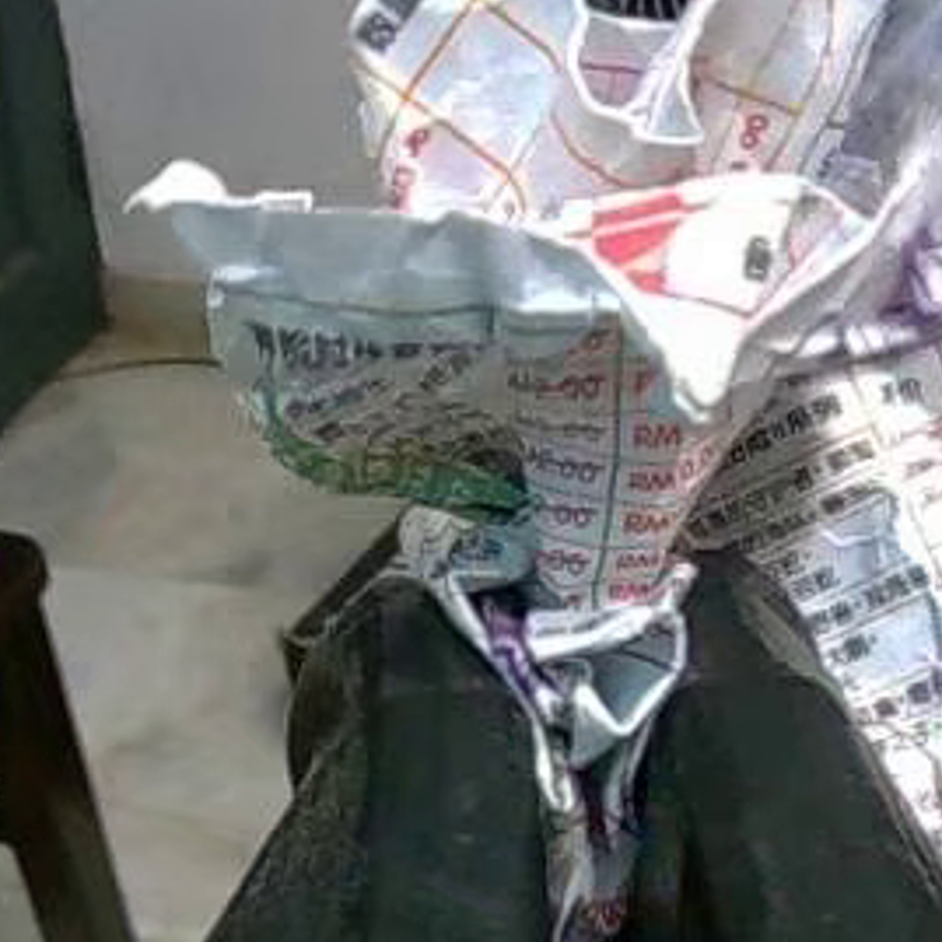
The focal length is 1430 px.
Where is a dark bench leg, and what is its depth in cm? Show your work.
Pixel: (50, 821)
Endpoints: (22, 868), (107, 844)
Apparent size = √((107 − 22)² + (868 − 844)²) = 88 px
Real size ≈ 4.7 cm
Distance from the camera = focal length × real size ÷ apparent size = 1430 × 4.7 ÷ 88 = 76.4 cm
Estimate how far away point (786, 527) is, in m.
0.101
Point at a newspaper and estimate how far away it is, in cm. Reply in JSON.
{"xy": [656, 306], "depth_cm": 6.9}
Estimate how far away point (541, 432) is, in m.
0.072
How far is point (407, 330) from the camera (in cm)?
7.0
